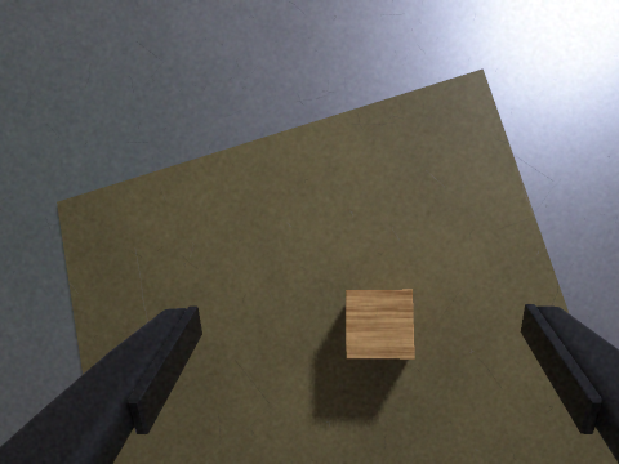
greater camera distance (pixel (32, 367), pixel (495, 435)) = Pixel (32, 367)
depth at the cube at pixel (379, 324) = 19.7 centimeters
depth reading for pixel (468, 40) = 24.1 centimeters
nearest pick (pixel (375, 388), pixel (123, 161)) = Pixel (375, 388)
pixel (90, 175) range from camera = 28.0 centimeters
pixel (328, 50) depth estimate = 25.9 centimeters
